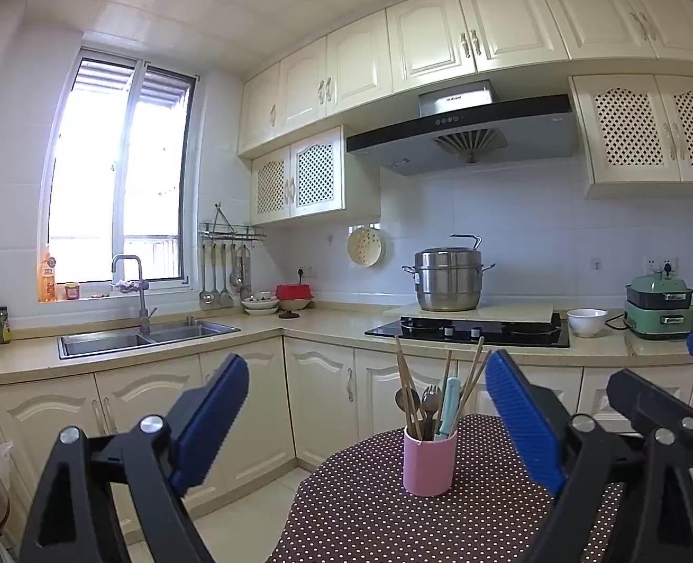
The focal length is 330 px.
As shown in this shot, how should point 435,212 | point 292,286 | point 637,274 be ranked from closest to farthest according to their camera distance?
point 637,274, point 435,212, point 292,286

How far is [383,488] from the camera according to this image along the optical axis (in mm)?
459

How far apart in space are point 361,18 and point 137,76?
1.336 metres

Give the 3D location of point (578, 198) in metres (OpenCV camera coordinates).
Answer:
(1.016, -0.357, 1.126)

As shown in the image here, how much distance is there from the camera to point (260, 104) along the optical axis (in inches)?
69.21

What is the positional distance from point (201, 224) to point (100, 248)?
24.44 inches

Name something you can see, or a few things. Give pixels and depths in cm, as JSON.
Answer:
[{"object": "brown dotted cloth", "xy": [363, 538], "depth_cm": 33.9}, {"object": "light-blue handled utensil", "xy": [449, 406], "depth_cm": 45.9}, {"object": "pink cup", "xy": [429, 460], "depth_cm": 41.7}]

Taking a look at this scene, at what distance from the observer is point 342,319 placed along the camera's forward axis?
1649 mm

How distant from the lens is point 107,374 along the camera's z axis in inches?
32.67

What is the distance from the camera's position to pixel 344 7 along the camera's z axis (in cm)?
122.6

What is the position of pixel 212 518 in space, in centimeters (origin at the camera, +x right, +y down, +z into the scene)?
(-58.8, 102.0, 103.5)

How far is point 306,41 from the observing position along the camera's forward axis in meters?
1.481

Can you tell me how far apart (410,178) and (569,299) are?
101.3cm

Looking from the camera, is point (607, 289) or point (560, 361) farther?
point (607, 289)

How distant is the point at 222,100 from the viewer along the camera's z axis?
5.800ft

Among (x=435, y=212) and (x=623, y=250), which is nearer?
(x=623, y=250)

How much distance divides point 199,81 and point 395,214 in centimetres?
156.2

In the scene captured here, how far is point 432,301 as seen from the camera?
48.93 inches
